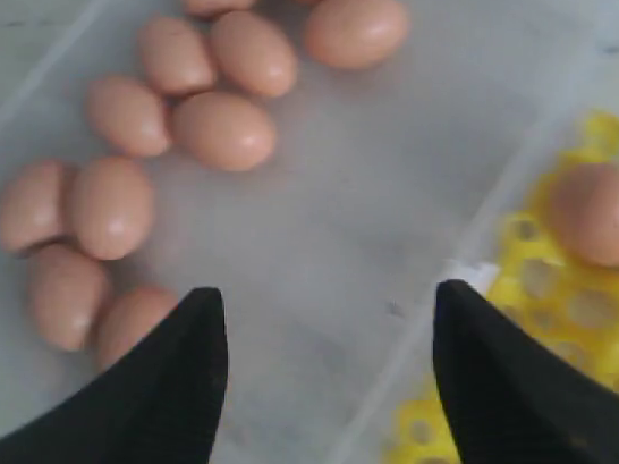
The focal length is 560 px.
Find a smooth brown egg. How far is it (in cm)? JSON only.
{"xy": [69, 285], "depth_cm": 27.3}
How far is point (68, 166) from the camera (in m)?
0.303
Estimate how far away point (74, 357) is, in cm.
30.2
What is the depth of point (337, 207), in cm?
30.5
